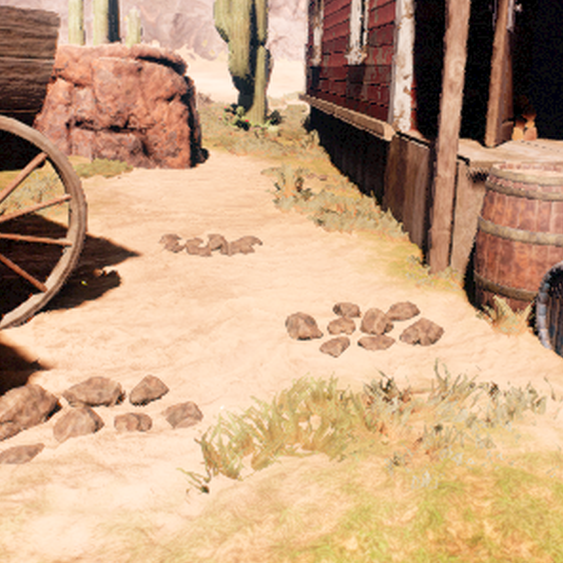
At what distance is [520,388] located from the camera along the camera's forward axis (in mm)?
2635

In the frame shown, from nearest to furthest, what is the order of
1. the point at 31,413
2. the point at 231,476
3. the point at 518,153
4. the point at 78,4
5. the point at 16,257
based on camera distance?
the point at 231,476 < the point at 31,413 < the point at 518,153 < the point at 16,257 < the point at 78,4

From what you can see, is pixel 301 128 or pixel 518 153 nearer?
pixel 518 153

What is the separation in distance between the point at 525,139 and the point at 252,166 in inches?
176

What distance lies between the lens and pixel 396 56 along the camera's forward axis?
18.3ft

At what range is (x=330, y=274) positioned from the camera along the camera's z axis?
436 cm

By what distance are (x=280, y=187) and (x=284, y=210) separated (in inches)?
32.7

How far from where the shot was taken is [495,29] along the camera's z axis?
4.31 meters

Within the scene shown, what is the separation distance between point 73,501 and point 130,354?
115cm

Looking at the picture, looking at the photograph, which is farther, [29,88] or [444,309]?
[444,309]

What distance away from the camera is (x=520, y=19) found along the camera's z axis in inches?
192

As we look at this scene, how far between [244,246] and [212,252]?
0.26 metres

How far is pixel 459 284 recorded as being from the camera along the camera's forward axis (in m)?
4.16

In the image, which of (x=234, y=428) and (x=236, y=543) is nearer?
(x=236, y=543)

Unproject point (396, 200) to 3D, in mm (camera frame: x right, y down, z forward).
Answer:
(1129, -791, 5741)

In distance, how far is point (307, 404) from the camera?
263 centimetres

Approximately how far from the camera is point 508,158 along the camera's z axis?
4037 millimetres

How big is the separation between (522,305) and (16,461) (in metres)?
2.49

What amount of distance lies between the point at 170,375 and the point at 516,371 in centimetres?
164

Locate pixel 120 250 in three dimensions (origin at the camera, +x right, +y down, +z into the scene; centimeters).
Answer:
(-115, -28, 489)

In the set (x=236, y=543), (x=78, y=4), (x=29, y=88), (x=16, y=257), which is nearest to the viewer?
(x=236, y=543)

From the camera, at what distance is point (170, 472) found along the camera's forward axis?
2291mm

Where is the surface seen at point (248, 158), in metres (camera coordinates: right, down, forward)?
(-0.46, -1.95, 9.55)
